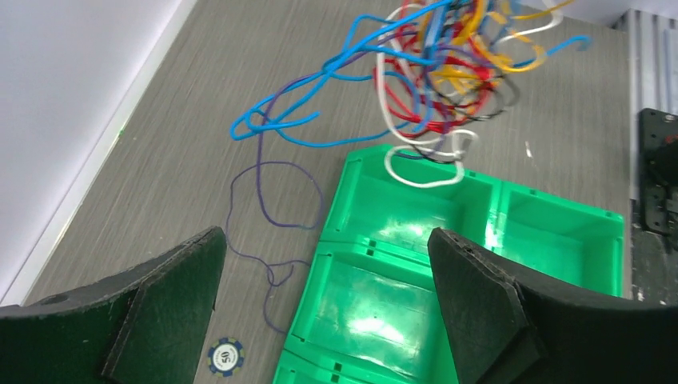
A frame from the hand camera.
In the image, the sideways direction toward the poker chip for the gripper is left.
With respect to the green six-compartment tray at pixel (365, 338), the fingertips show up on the left side of the frame.
